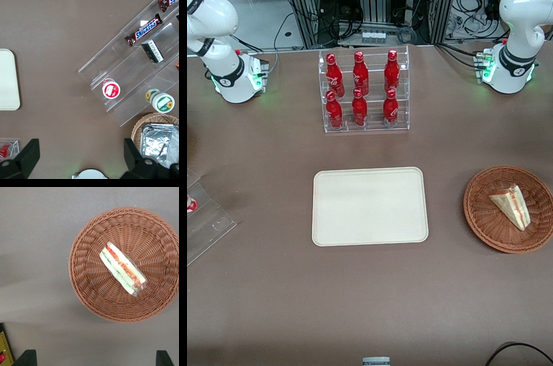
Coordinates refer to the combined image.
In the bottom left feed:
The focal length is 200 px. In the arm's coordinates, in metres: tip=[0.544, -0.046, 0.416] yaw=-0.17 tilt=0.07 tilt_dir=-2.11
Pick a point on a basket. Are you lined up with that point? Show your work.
Basket: pixel (84, 280)
Spot straight below the gripper: (111, 273)
Gap right in the picture ~ -0.074 m
Gap up in the picture ~ -0.018 m
Picture right, in the arm's axes = (cos(yaw), sin(yaw)) = (cos(-0.17), sin(-0.17)) = (0.986, -0.169)
Picture up, in the arm's axes = (-sin(yaw), cos(yaw)) = (0.169, 0.986)
Move = gap right * picture right + gap up * picture up = -0.074 * (0.986, -0.169) + (-0.018) * (0.169, 0.986) = (-0.076, -0.005) m
New position = tip + move = (0.544, -0.046) + (-0.076, -0.005) = (0.468, -0.051) m
Distance to move = sqrt((-0.076)**2 + (-0.005)**2) = 0.076 m
Lined up (within 0.02 m)? 0.076 >= 0.02, so no
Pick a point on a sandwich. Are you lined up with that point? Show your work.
Sandwich: pixel (121, 268)
Spot straight below the gripper: (111, 273)
Gap right in the picture ~ 0.026 m
Gap up in the picture ~ 0.025 m
Picture right, in the arm's axes = (cos(yaw), sin(yaw)) = (cos(-0.17), sin(-0.17)) = (0.986, -0.169)
Picture up, in the arm's axes = (-sin(yaw), cos(yaw)) = (0.169, 0.986)
Move = gap right * picture right + gap up * picture up = 0.026 * (0.986, -0.169) + 0.025 * (0.169, 0.986) = (0.030, 0.020) m
New position = tip + move = (0.544, -0.046) + (0.030, 0.020) = (0.574, -0.026) m
Distance to move = sqrt(0.030**2 + 0.020**2) = 0.036 m
Lined up (within 0.02 m)? 0.036 >= 0.02, so no
